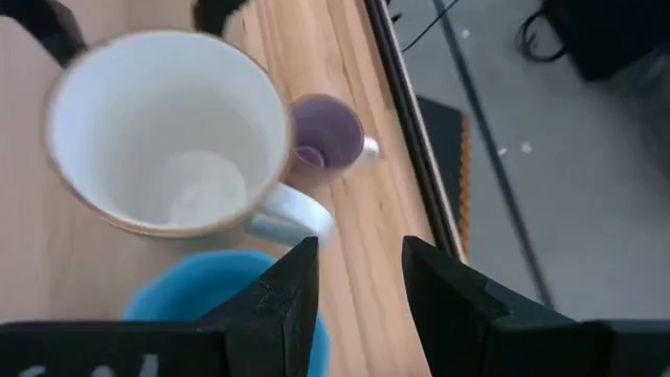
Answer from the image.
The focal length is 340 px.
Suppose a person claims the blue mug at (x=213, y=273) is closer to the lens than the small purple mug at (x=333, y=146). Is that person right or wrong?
right
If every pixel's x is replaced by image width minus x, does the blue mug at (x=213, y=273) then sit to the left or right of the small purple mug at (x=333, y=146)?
right
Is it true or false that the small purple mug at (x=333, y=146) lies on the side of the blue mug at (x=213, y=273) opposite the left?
true
